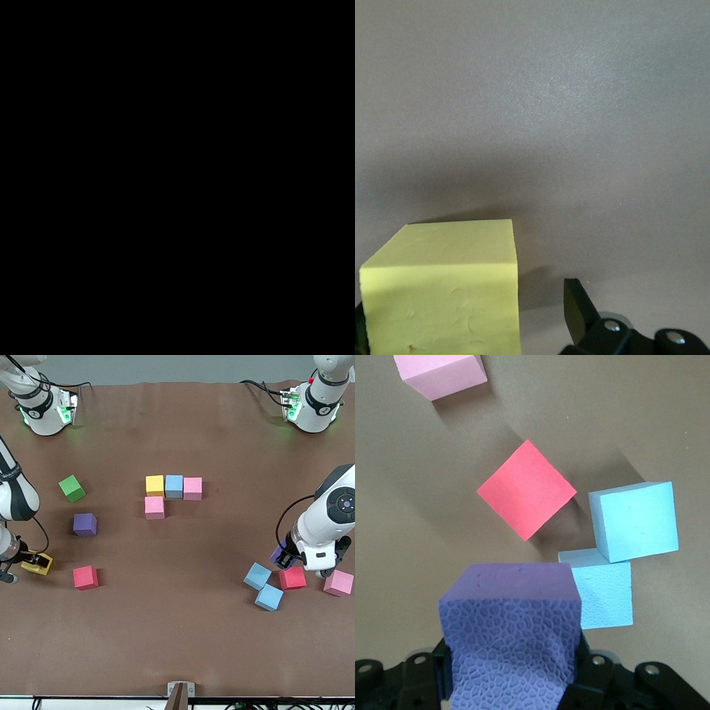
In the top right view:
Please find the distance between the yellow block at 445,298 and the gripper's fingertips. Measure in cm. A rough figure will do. 6 cm.
